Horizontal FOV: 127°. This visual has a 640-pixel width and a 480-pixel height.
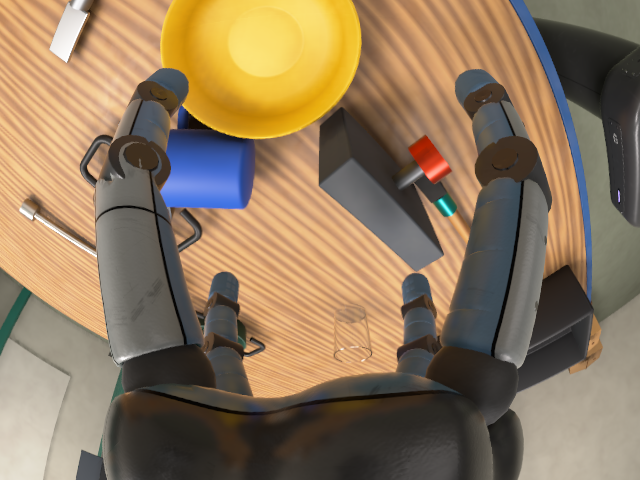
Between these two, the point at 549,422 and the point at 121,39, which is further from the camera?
the point at 549,422

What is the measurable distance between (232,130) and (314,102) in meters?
0.070

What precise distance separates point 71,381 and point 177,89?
362.3 centimetres

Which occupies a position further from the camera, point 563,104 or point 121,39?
point 563,104

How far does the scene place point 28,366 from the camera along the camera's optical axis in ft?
5.489

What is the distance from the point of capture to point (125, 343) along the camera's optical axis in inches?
1.56

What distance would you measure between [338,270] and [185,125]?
0.271m

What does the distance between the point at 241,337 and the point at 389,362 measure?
36.3 centimetres

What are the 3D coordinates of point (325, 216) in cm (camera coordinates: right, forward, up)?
(0.6, 33.7, 2.7)

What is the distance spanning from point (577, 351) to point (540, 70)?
78.8cm

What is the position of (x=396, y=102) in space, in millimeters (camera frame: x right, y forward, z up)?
(71, 242, 128)

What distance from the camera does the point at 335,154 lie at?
18.8cm

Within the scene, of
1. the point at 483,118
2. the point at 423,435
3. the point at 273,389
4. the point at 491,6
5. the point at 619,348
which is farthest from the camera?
the point at 619,348

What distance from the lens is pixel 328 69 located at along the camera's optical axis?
0.207 m

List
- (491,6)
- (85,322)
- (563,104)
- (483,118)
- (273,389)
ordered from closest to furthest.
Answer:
(483,118) → (491,6) → (563,104) → (85,322) → (273,389)

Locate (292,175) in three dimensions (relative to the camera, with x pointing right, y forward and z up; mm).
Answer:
(-29, 299, 68)

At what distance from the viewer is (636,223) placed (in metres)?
0.274

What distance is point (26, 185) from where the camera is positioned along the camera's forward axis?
28.5cm

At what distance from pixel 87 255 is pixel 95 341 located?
127.97 inches

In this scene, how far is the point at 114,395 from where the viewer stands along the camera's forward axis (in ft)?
5.694

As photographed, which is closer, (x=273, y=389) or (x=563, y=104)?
(x=563, y=104)

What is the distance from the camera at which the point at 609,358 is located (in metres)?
2.107

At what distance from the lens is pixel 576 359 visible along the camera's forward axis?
53.6 centimetres
